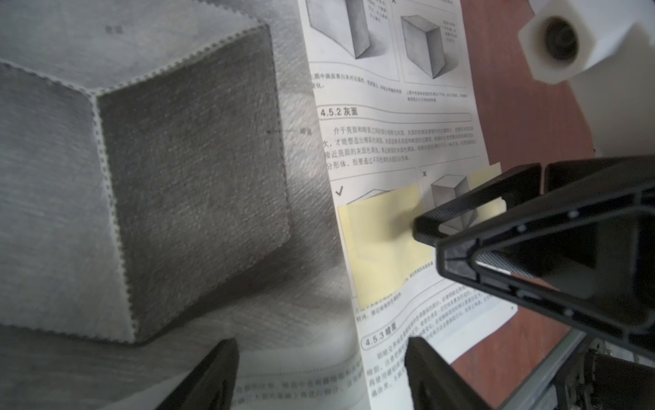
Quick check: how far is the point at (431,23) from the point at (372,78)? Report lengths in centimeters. Best guess: 9.1 cm.
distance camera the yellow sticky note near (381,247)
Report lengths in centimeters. Maybe 14.3 cm.
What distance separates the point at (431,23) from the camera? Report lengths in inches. I'd say 7.4 in.
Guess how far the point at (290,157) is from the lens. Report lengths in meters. That's 0.113 m.
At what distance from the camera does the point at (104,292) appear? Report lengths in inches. About 3.0 in from the camera.
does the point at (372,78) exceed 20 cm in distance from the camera no
